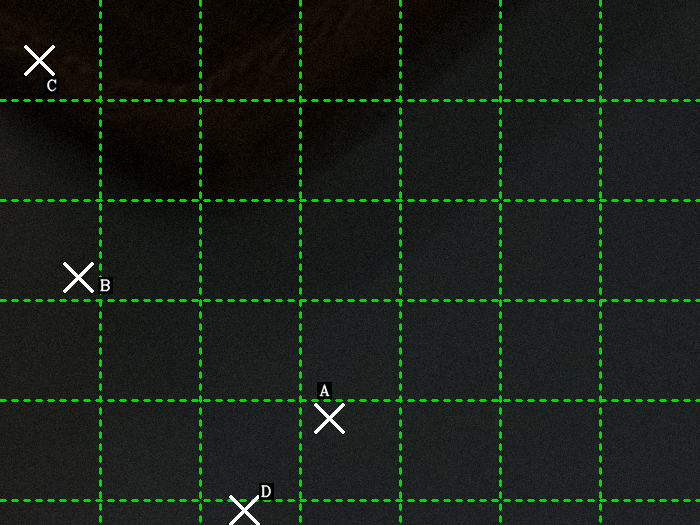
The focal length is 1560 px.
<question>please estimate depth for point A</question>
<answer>47.8 cm</answer>
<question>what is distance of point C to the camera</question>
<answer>49.5 cm</answer>
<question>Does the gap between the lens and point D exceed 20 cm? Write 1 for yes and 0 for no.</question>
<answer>1</answer>
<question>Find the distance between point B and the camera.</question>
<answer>52.7 cm</answer>
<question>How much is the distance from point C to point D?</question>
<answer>15.5 cm</answer>
